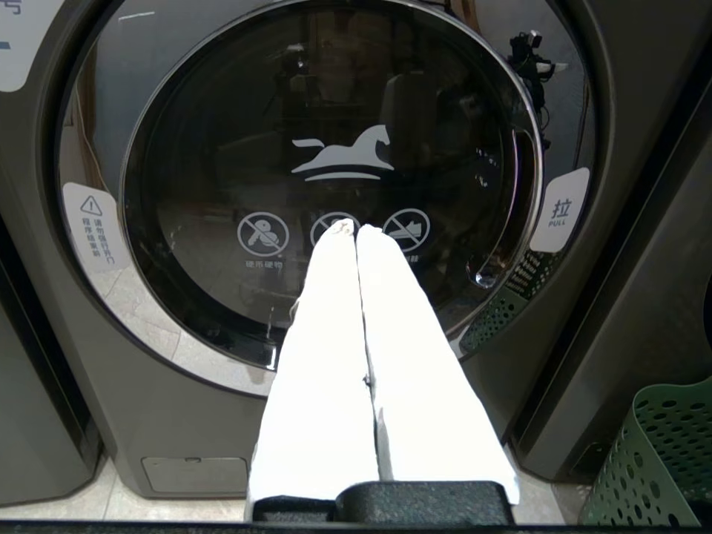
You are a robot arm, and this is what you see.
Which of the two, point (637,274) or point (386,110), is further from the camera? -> Point (637,274)
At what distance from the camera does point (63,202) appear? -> 43.9 centimetres
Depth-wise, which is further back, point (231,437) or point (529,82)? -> Point (231,437)
